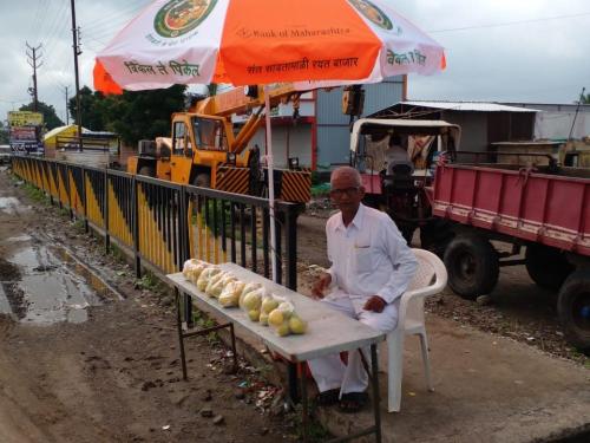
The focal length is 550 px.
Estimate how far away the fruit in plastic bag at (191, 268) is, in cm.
417.6
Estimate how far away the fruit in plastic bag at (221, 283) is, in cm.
364.0
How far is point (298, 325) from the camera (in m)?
2.865
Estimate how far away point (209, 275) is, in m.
3.900
